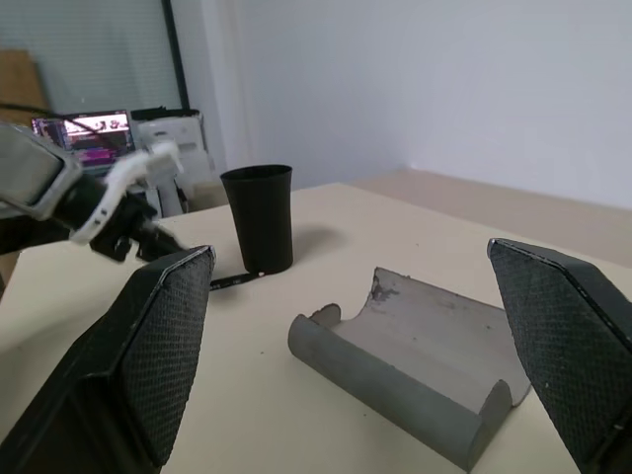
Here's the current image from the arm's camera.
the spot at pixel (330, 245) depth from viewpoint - 20.0 inches
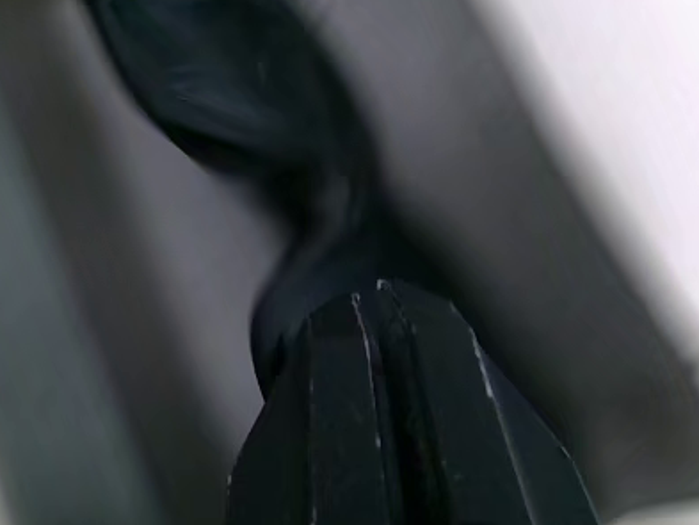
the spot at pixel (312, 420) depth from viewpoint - 2.5 inches
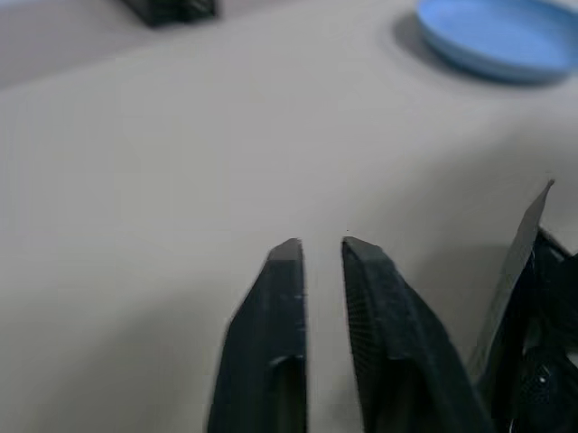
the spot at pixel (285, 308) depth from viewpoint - 2.6 inches
